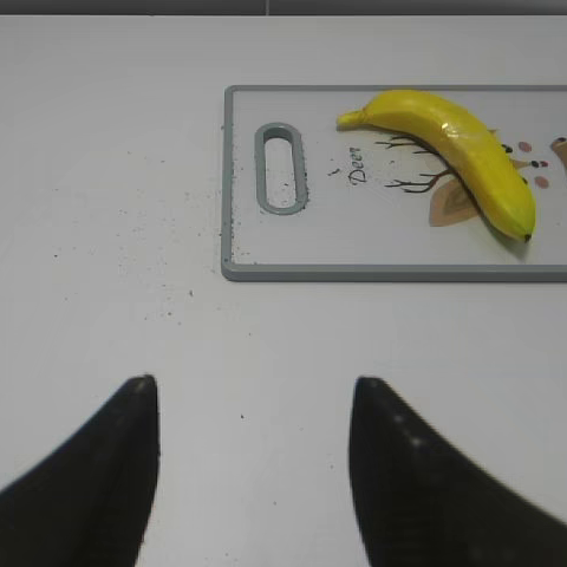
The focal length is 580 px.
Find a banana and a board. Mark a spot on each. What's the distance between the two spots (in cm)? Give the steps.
Banana: pixel (428, 117), depth ≈ 47.2 cm
Board: pixel (363, 206), depth ≈ 45.2 cm
Offset across the image ≈ 9.3 cm
Depth offset = 47.2 − 45.2 = 2.0 cm
Straight-line distance = √(offset across the image² + depth offset²) = √(9.3² + 2.0²) = 9.5 cm
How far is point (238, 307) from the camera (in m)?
0.40
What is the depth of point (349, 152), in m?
0.49
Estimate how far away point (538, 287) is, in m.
0.40
